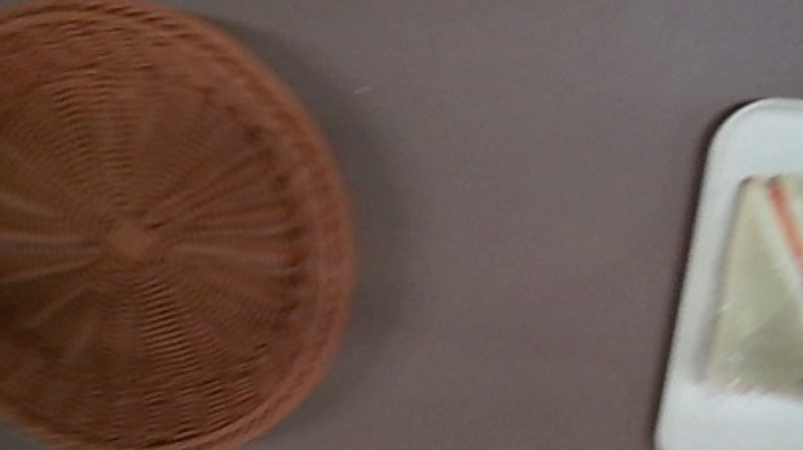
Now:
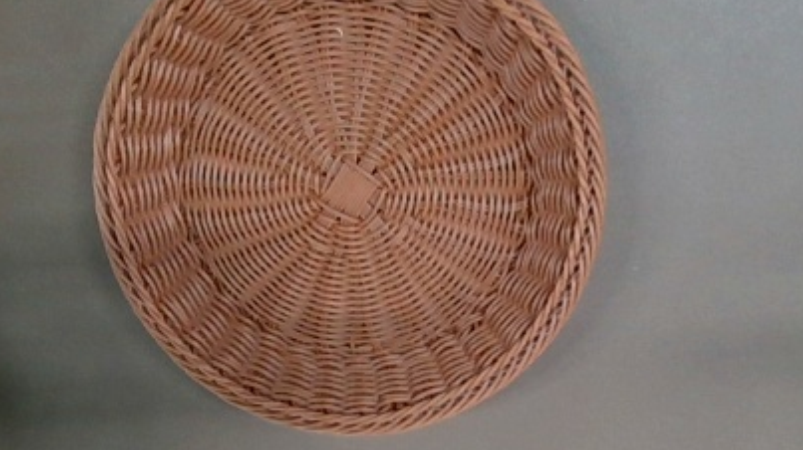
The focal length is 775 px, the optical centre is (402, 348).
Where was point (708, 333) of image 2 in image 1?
[461, 402]
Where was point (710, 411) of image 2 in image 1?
out of view
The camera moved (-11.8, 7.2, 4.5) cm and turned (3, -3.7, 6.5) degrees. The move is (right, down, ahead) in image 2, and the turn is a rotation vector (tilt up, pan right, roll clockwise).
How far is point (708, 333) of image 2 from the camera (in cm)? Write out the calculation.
In image 1: (461, 402)
Lens distortion: small
Without the rotation = (461, 402) rotated by (-3, 3.7, -6.5) degrees = (520, 433)
Parallax in x = 520 - 708 = -188 px
Pixels from centre = 520 - 402 = 118 px
Depth = (focal length · move right - pixels from centre · move ahead) / parallax = (775 · (-11.8) - 118 · 4.5) / (-188) = (-9145 - 531) / (-188) = -9676 / (-188) = 51.5 cm
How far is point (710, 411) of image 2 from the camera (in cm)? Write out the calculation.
In image 1: out of view, so can't triangulate
Estimated depth ≈ 52.9 cm
